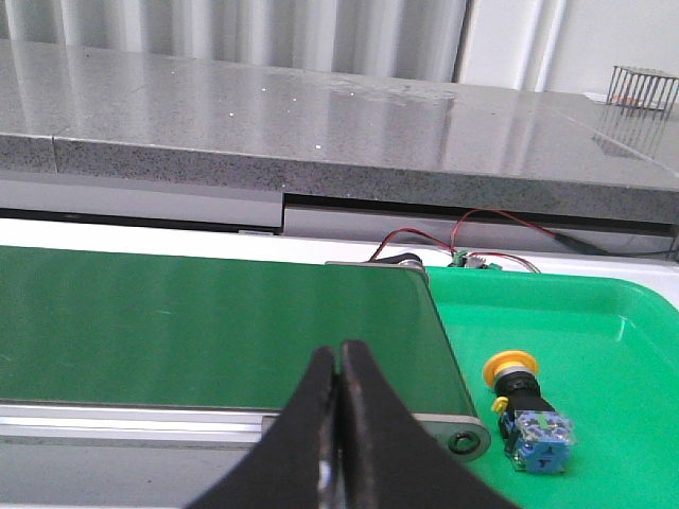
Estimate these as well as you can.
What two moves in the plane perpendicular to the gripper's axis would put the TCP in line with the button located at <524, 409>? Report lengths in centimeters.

The alignment correction needed for the button located at <524, 409> in the end effector's frame is 11.2 centimeters to the right and 14.0 centimeters down.

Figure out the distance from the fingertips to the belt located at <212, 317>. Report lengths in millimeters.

I'd put it at 216 millimeters.

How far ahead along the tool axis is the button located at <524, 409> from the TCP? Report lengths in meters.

0.170 meters in the pointing direction.

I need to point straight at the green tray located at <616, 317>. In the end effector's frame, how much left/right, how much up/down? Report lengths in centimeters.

It's 25.0 centimeters to the right and 16.2 centimeters down in the gripper's frame.

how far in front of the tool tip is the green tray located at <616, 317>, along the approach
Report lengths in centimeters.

33.0 centimeters or so.

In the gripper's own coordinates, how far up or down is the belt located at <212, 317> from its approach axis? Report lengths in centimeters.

The up/down offset of the belt located at <212, 317> from the tool axis, in the gripper's own frame, is 8.3 centimeters down.

